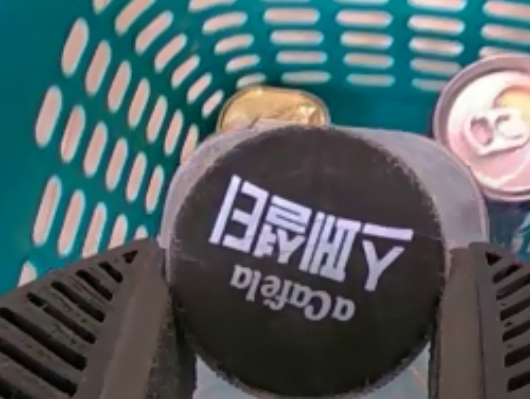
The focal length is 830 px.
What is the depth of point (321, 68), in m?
0.43
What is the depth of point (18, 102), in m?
0.29
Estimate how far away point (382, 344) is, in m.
0.11
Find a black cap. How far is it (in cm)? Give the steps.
Location: (306, 262)
Opposite edges: (168, 263), (444, 263)
Span in pixels = 444 − 168 = 276 px
Physical span ≈ 3.8 cm
Distance = focal length × physical span ÷ span in pixels = 830 × 3.8 ÷ 276 = 11.4 cm
